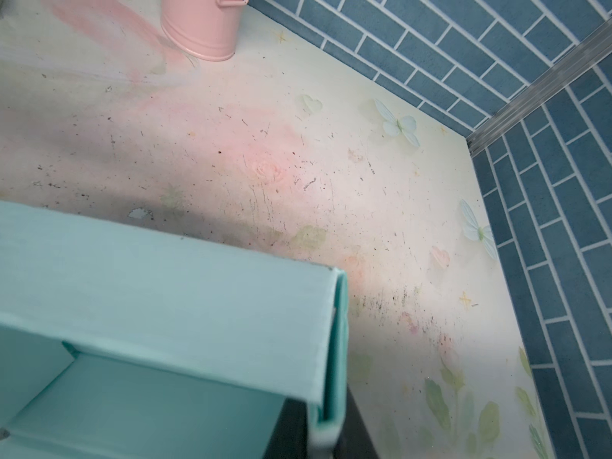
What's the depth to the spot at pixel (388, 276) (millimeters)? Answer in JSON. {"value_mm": 331}
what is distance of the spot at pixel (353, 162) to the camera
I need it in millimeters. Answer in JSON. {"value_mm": 399}
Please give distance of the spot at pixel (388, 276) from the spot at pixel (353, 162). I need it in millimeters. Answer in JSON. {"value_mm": 171}
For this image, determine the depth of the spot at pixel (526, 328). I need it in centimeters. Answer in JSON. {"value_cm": 44}
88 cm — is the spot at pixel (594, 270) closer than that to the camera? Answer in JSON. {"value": true}
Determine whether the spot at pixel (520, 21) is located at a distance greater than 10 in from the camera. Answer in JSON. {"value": true}
